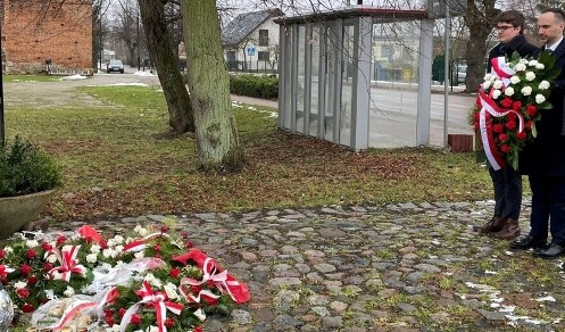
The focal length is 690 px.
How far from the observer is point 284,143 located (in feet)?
44.9

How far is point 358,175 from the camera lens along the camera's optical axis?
983 cm

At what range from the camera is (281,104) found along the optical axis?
15.8 m

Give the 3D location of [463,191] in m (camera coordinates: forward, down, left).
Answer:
(8.81, 0.32, -2.30)

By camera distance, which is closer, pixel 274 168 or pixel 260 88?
pixel 274 168

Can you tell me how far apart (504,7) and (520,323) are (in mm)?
30861

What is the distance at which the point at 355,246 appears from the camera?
603 centimetres

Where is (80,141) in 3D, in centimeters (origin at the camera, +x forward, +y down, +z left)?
(1350, -49, 400)

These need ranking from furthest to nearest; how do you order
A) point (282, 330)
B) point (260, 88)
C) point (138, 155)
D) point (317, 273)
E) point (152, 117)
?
point (260, 88) → point (152, 117) → point (138, 155) → point (317, 273) → point (282, 330)

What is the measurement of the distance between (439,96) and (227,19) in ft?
73.8

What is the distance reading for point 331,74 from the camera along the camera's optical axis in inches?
509

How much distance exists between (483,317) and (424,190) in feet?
14.7

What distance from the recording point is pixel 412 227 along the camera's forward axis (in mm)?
6779

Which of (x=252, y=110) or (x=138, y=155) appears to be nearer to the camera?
(x=138, y=155)

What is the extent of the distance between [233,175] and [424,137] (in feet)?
16.0

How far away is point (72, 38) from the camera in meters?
47.6

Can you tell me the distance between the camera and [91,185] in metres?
8.76

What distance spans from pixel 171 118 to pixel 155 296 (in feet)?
35.4

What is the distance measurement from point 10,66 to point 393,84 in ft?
132

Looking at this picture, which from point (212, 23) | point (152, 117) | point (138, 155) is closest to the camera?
point (212, 23)

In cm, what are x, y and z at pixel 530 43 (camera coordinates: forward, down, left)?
(585, -105, -212)

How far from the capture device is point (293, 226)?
22.1 feet

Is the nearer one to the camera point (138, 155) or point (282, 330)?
point (282, 330)
